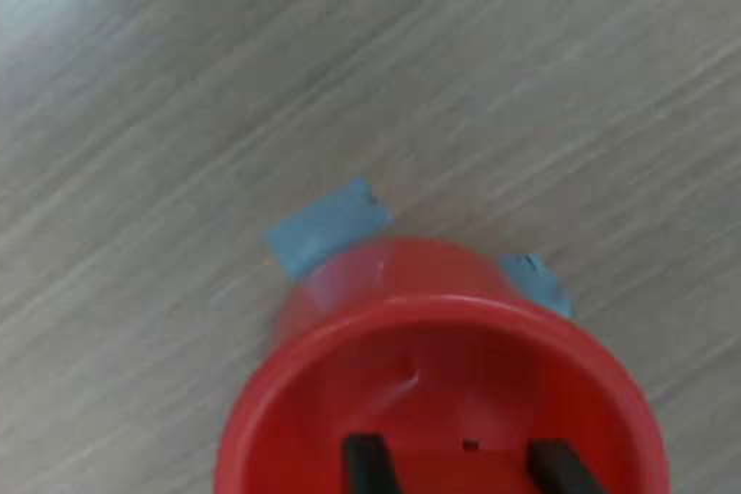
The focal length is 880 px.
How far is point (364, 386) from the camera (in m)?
0.25
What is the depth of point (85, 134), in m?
0.25
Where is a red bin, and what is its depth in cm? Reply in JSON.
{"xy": [405, 342], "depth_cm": 25.0}
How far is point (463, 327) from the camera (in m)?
0.24
